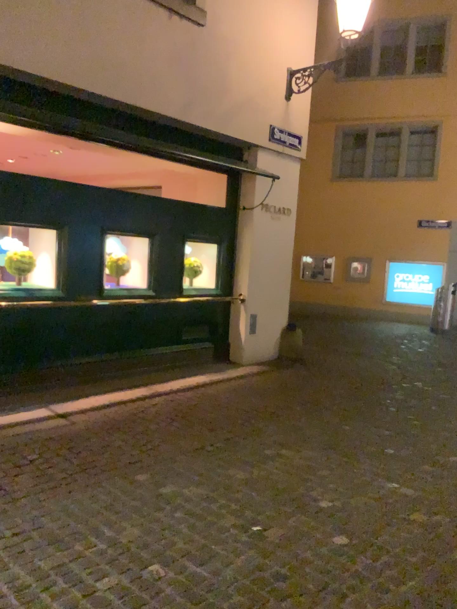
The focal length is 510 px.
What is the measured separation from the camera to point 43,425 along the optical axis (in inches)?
170

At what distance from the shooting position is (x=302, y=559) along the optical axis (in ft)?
8.59

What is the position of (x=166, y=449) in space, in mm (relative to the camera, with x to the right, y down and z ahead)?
(-481, 1198, 4031)

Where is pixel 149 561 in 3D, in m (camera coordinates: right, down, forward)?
(-0.39, 1.31, 2.54)

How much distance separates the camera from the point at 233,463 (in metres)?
3.81

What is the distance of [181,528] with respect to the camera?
287 centimetres

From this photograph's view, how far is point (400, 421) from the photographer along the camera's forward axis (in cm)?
493

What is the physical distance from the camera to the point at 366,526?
2.98 m

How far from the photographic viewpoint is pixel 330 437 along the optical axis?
445cm

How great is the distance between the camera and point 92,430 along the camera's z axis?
432 cm

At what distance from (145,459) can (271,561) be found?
1502 millimetres

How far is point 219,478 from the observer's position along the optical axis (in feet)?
11.7

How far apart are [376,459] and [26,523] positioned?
2.56 m

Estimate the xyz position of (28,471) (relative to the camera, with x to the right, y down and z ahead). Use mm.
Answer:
(-1372, 1194, 3520)
